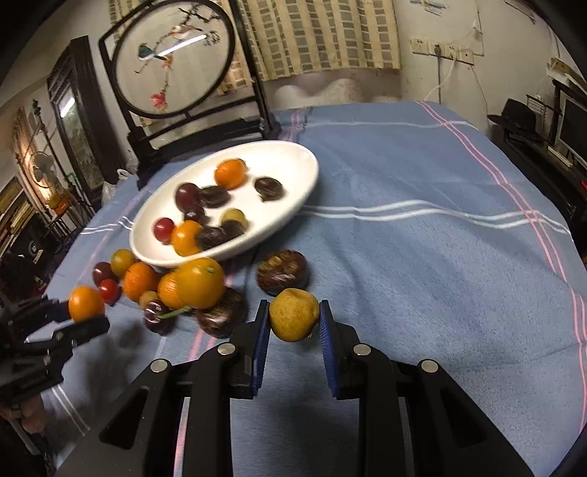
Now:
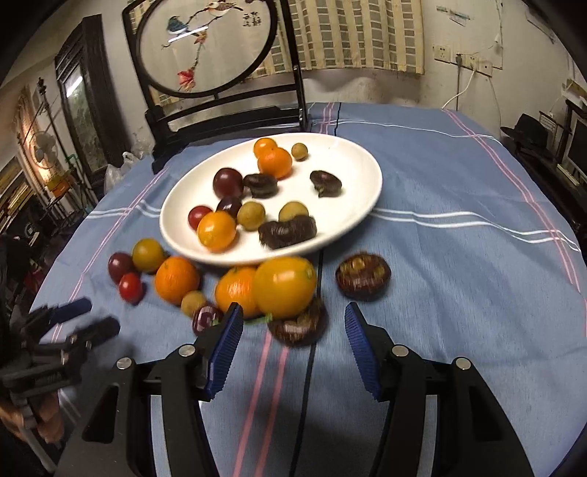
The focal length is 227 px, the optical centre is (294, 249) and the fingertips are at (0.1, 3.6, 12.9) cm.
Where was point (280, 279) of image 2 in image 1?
[190, 276]
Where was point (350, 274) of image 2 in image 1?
[266, 271]
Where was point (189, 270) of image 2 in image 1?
[147, 273]
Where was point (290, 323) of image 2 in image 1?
[207, 315]
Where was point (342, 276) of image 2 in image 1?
[259, 272]
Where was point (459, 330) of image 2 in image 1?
[385, 329]
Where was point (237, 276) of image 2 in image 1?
[171, 275]
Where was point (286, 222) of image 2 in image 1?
[220, 227]
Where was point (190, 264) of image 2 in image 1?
[149, 268]
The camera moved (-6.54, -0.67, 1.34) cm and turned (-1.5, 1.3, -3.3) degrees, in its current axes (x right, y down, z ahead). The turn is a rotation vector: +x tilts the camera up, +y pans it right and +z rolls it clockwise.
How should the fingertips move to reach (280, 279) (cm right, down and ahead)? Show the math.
Same point in image 1: (190, 276)
Lens distortion: too large to triangulate
Depth ≈ 12.1 cm
Right of the camera = (x - centre x) × depth / focal length = (280 - 294) × 12.1 / 227 = -0.7 cm
Down from the camera = (y - centre y) × depth / focal length = (279 - 249) × 12.1 / 227 = 1.6 cm
Offset = (right, down, depth) - fingertips = (-0.7, 1.6, 12.1) - (0.1, 3.6, 12.9) = (-0.8, -2.0, -0.8) cm
Between the fingers? no
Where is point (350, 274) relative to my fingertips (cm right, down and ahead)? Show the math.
Same point in image 1: (266, 271)
Lens distortion: small
Without the rotation = (266, 271) rotated by (1.5, -1.3, 3.3) degrees = (260, 263)
Disparity in x = 260 - 350 = -90 px
Pixels from centre = 260 - 294 = -34 px
Depth = (focal length × move right - pixels from centre × move ahead) / disparity = (227 × (-6.54) - (-34) × 1.34) / (-90) = (-1484.58 - (-45.56)) / (-90) = -1439.02 / (-90) = 16.0 cm
Right of the camera ≈ 4.1 cm
Down from the camera ≈ 1.8 cm
Offset = (right, down, depth) - fingertips = (4.1, 1.8, 16.0) - (0.1, 3.6, 12.9) = (4.0, -1.8, 3.1) cm
Between the fingers? no
